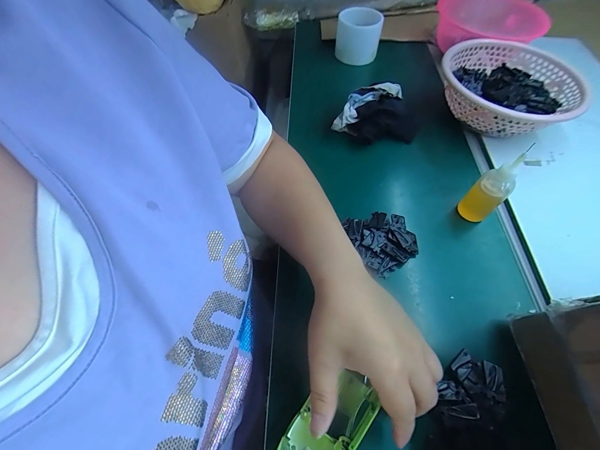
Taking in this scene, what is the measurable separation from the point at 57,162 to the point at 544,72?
63.2 cm

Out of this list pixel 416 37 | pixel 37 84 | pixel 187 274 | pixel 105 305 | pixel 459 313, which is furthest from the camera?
pixel 416 37

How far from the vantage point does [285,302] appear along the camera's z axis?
33.2 centimetres

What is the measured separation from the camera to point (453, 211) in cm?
39.2

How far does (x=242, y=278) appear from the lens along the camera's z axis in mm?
236

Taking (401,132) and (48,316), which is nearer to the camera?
(48,316)

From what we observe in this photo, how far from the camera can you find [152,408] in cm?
16.6

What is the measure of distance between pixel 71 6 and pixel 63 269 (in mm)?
140

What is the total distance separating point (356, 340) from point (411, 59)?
0.69 m

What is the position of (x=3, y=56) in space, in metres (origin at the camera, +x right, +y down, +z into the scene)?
(-0.135, -0.077, 0.125)

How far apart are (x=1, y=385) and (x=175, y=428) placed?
0.10 meters

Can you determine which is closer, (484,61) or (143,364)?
(143,364)

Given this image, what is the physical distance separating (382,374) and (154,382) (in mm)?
157

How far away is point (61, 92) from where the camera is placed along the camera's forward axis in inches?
5.58

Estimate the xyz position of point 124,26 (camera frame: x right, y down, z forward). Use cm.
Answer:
(-10.3, -11.6, 16.1)

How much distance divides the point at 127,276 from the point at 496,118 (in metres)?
0.47

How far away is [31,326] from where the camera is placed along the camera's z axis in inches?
5.42

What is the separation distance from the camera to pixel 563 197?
469 mm

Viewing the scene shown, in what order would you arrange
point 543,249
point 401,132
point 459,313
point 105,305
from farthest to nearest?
1. point 543,249
2. point 401,132
3. point 459,313
4. point 105,305

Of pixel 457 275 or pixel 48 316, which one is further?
pixel 457 275

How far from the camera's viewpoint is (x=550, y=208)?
1.582 feet

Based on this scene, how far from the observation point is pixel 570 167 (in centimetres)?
43.7

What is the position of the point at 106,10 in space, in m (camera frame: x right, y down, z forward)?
(-0.110, -0.122, 0.155)
